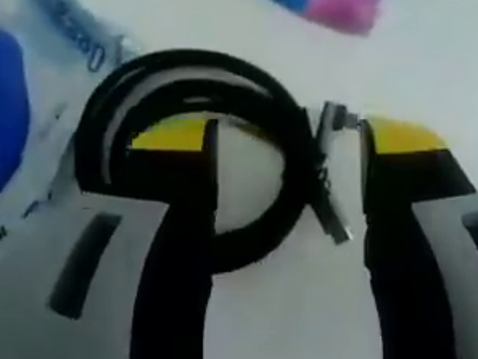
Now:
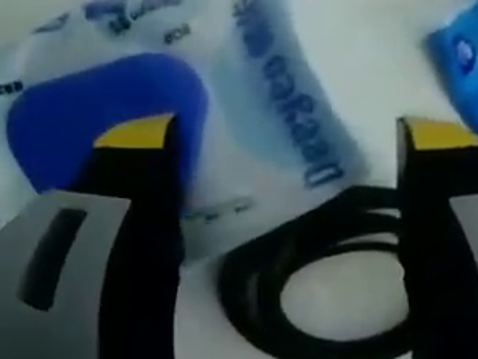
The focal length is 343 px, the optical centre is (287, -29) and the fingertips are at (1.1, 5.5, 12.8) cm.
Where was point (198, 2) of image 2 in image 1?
out of view
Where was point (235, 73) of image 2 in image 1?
[29, 17]
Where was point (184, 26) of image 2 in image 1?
out of view
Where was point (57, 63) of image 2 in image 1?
out of view
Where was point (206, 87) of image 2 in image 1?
[17, 38]
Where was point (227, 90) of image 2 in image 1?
[28, 32]
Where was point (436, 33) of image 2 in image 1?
out of view
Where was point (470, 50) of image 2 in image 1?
out of view
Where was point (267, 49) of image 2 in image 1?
out of view
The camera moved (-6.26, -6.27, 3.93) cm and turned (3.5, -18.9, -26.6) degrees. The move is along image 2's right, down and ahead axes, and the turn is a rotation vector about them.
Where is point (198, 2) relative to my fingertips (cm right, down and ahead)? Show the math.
Match in image 1: out of view, so can't triangulate
Depth by eye: about 15.9 cm
Right of the camera = (x - centre x) * depth / focal length = (198 - 287) * 15.9 / 343 = -4.1 cm
Down from the camera = (y - centre y) * depth / focal length = (2 - (-29)) * 15.9 / 343 = 1.4 cm
From the fingertips = (right, down, depth) - fingertips = (-4.1, 1.4, 15.9) - (1.1, 5.5, 12.8) = (-5.2, -4.1, 3.1) cm
If I closed now, would that point be between the fingertips? no
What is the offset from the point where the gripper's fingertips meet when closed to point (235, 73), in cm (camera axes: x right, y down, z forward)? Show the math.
Match in image 1: (29, 17)
Lens distortion: too large to triangulate
Depth by eye: about 14.2 cm
Right of the camera: about -2.2 cm
Down from the camera: about 4.4 cm
From the fingertips = (right, down, depth) - fingertips = (-2.2, 4.4, 14.2) - (1.1, 5.5, 12.8) = (-3.3, -1.1, 1.4) cm
If I closed now, would that point be between the fingertips? maybe
